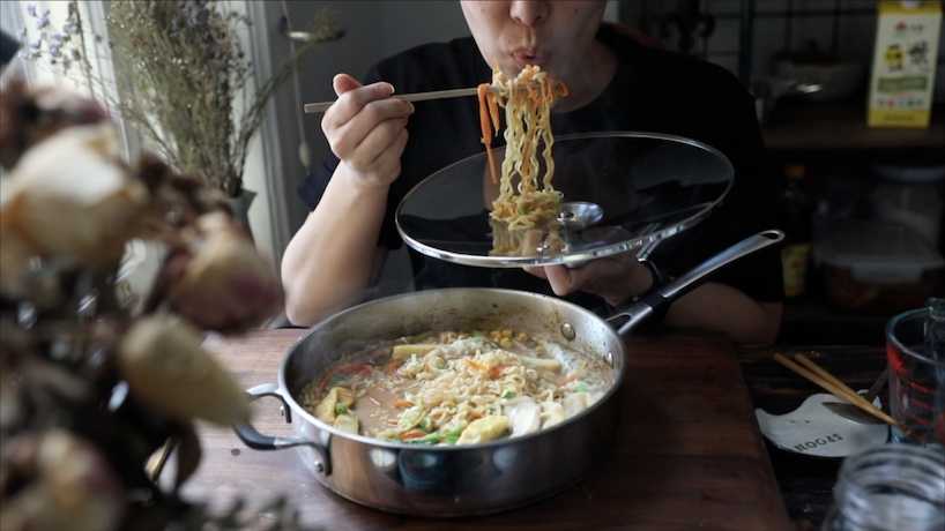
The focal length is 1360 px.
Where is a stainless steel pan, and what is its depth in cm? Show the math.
Location: (475, 462)
Edges: (248, 443), (780, 240)
Apparent size = √((780 − 248)² + (443 − 240)²) = 569 px
True size ≈ 44.0 cm
Distance from the camera = focal length × true size ÷ apparent size = 1360 × 44.0 ÷ 569 = 105.2 cm
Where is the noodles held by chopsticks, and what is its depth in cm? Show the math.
Location: (522, 144)
Edges: (519, 73), (526, 227)
Apparent size = √((526 − 519)² + (227 − 73)²) = 154 px
True size ≈ 15.6 cm
Distance from the camera = focal length × true size ÷ apparent size = 1360 × 15.6 ÷ 154 = 137.8 cm
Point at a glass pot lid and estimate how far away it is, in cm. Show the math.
Location: (590, 206)
Edges: (399, 231), (734, 173)
Apparent size = √((734 − 399)² + (231 − 173)²) = 340 px
True size ≈ 31.5 cm
Distance from the camera = focal length × true size ÷ apparent size = 1360 × 31.5 ÷ 340 = 126.0 cm
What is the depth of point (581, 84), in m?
1.555
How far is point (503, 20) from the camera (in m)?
1.352
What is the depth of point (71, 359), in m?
0.791
